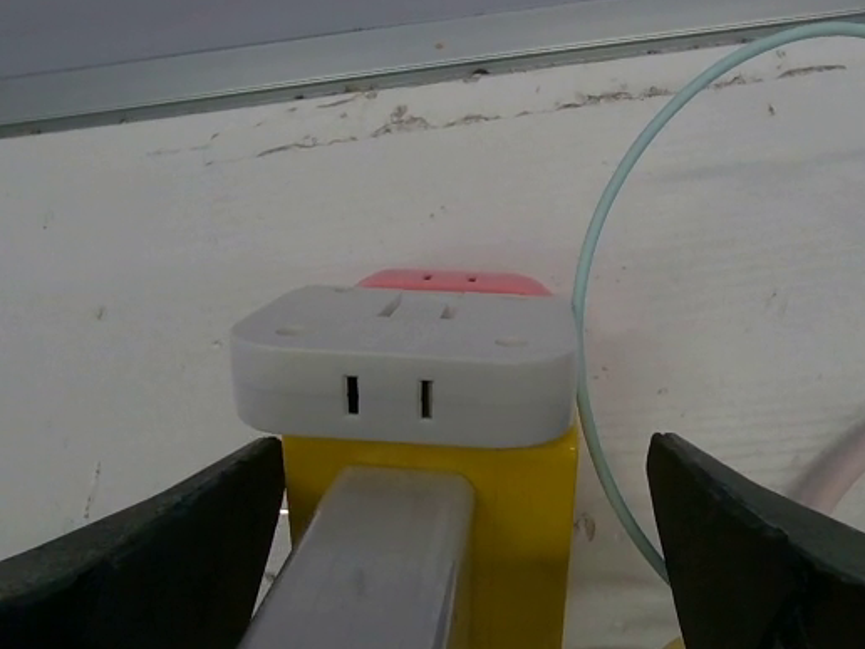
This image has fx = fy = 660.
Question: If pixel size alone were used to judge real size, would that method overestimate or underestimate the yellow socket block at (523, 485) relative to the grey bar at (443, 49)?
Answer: Overestimate

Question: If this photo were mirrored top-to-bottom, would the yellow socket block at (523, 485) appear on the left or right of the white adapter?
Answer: Right

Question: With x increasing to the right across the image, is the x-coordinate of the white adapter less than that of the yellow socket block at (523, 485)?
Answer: Yes

